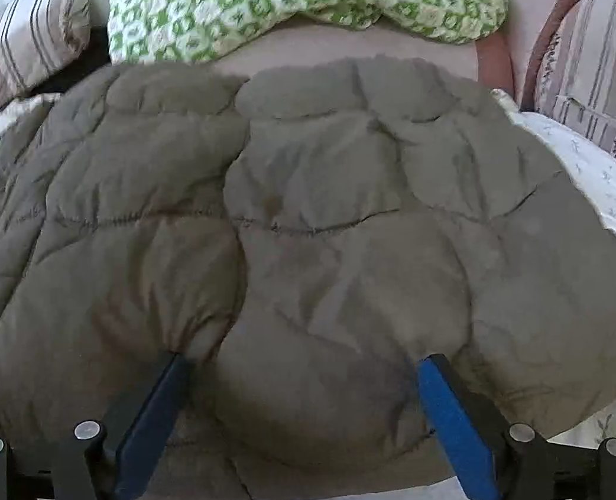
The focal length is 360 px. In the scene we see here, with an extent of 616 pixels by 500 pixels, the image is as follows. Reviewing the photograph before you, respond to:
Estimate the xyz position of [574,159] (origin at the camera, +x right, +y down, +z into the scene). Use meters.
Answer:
(0.396, -0.137, 0.422)

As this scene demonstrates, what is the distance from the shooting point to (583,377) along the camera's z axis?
109mm

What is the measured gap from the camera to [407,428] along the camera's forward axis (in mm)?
105

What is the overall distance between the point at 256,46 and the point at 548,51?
0.573 metres

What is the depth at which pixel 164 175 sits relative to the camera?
0.522 ft

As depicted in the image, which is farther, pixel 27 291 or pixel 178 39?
pixel 178 39

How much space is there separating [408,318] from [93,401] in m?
0.111

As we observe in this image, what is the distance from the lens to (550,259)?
14.2 cm

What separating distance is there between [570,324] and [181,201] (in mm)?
174

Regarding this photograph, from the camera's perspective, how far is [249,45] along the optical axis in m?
0.549

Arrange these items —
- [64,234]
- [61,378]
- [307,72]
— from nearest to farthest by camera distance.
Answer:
[61,378] → [64,234] → [307,72]

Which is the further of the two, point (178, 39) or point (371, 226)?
point (178, 39)

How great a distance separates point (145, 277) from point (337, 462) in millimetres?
92

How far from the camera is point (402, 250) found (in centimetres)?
14.4

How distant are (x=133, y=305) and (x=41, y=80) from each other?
2.629 feet

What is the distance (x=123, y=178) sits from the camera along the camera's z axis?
0.154 metres

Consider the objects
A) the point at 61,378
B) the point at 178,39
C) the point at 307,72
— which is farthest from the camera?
the point at 178,39

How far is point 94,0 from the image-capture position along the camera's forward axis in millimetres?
674

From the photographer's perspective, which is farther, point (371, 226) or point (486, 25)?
point (486, 25)

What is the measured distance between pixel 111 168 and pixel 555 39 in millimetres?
781

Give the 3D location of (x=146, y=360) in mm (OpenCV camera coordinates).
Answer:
(-52, 35, 105)

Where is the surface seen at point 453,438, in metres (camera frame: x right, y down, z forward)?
(0.037, 0.048, 0.078)

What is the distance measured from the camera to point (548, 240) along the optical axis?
0.492ft
